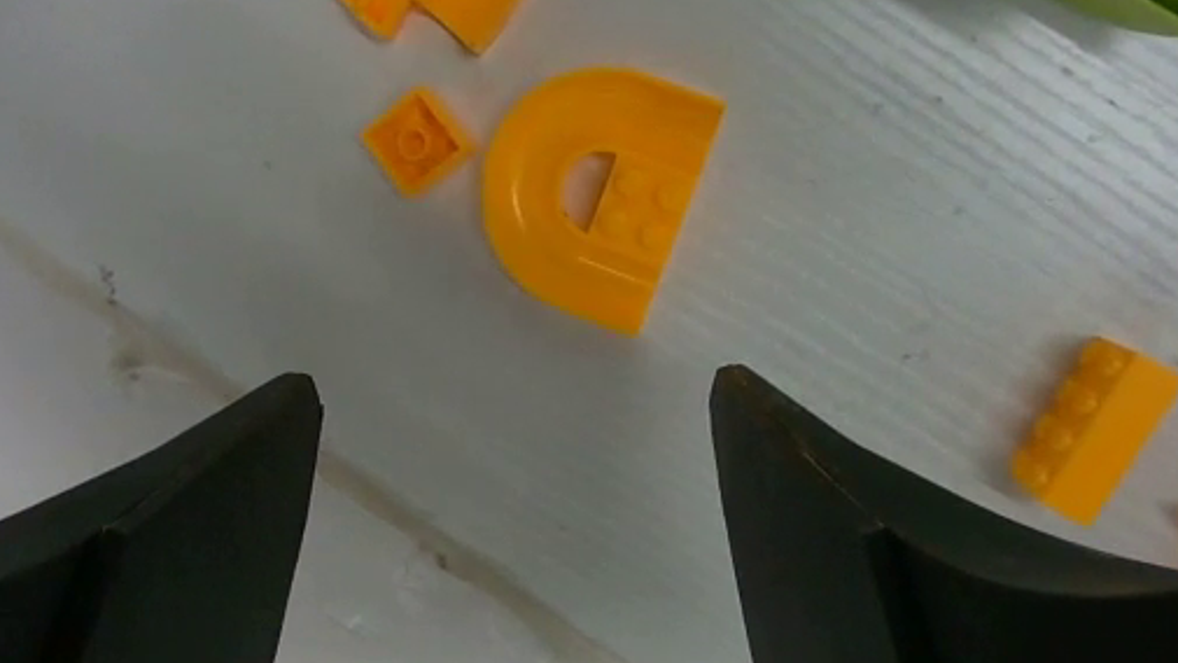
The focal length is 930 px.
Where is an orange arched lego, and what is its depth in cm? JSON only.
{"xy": [600, 274], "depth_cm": 18.1}
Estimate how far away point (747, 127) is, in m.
0.178
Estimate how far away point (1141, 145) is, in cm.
16.9
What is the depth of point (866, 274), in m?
0.179
